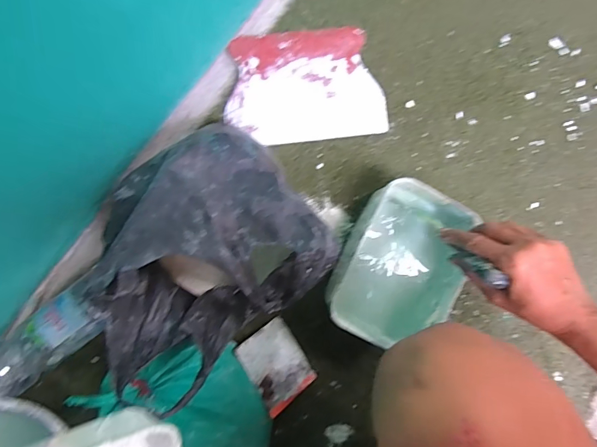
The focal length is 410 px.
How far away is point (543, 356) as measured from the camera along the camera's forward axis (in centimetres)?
61.4

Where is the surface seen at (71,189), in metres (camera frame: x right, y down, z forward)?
(-0.236, -0.035, 0.427)

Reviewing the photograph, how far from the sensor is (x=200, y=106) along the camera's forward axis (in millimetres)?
562

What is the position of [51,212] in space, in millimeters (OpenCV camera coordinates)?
(-249, -11, 414)

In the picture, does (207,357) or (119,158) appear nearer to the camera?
(207,357)

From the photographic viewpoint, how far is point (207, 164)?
1.481ft

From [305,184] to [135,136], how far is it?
0.222m

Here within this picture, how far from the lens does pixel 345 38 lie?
1.820 ft

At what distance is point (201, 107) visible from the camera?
1.846 feet

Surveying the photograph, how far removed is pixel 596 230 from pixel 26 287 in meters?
0.778

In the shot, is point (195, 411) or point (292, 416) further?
point (292, 416)

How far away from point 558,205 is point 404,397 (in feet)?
1.613

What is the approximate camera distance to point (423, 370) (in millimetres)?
259

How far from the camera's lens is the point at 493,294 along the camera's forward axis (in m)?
0.403

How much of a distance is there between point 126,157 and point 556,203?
600 mm

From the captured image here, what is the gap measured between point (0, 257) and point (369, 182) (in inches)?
17.06

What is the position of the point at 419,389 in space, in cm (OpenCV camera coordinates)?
(7.4, 10.2, 25.1)

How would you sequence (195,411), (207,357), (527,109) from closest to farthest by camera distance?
1. (207,357)
2. (195,411)
3. (527,109)

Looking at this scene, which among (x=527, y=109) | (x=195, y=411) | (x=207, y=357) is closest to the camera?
(x=207, y=357)

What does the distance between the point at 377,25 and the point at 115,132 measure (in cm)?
37.4

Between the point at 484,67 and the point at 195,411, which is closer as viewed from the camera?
the point at 195,411

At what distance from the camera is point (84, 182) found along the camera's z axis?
442mm

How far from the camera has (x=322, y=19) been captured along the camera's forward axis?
554 mm
